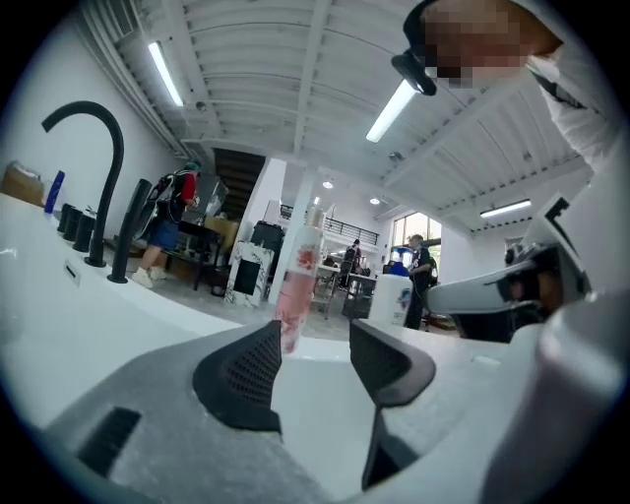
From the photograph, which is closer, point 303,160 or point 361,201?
point 303,160

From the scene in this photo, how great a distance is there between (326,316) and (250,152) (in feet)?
11.315

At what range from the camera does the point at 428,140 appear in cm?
161.9

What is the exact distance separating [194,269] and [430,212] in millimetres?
5256

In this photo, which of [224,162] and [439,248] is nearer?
[224,162]

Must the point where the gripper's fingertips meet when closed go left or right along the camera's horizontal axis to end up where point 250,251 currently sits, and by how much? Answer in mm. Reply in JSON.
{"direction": "left", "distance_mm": 854}

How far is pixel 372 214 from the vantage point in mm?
5355

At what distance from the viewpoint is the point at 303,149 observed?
264.5 centimetres

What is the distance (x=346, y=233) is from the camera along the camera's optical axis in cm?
518.8

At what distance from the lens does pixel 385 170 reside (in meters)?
2.672

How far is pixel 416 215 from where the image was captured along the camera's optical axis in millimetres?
5306

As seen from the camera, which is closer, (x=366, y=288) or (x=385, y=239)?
(x=366, y=288)

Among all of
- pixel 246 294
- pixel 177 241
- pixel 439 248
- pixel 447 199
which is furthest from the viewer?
pixel 439 248

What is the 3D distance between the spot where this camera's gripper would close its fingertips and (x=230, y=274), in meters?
2.029

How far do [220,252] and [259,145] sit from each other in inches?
85.33

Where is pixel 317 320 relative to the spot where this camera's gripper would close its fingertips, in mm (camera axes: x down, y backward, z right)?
(1000, -1923, 32)

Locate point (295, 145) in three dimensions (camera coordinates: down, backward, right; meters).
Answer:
(-1.863, -2.365, -0.341)

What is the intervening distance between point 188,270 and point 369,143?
3.778 meters

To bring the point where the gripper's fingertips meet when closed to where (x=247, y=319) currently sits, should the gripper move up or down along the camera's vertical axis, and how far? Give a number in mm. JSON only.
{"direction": "down", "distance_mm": 729}

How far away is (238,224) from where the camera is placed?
254.4cm

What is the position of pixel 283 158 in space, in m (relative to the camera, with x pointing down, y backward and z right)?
(-1.810, -2.722, -0.622)

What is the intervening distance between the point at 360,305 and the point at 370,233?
3.436 meters

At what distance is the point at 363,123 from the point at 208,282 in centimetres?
364.2

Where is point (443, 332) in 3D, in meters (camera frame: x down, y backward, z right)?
(1.675, -2.164, 2.555)

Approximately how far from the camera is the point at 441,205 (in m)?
3.020

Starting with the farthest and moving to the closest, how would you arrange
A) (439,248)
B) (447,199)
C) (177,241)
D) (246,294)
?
(439,248)
(447,199)
(177,241)
(246,294)

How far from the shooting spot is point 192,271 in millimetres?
2096
